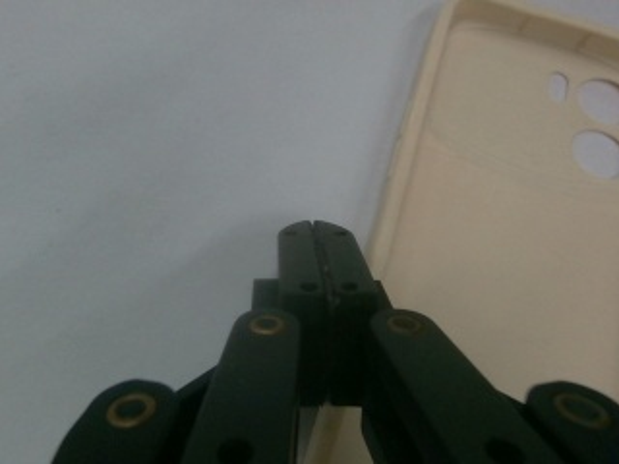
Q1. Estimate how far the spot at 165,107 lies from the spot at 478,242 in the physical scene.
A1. Best guess: 3.9 inches.

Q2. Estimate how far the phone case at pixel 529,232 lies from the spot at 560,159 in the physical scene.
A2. Best guess: 1.1 inches.

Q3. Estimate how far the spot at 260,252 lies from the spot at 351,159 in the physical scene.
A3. Best guess: 1.6 inches.

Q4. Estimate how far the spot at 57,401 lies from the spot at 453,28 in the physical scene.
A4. Best guess: 6.5 inches.

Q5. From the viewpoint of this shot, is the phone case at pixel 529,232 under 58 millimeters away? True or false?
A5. False.

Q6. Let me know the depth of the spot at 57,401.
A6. Depth: 3.9 inches.

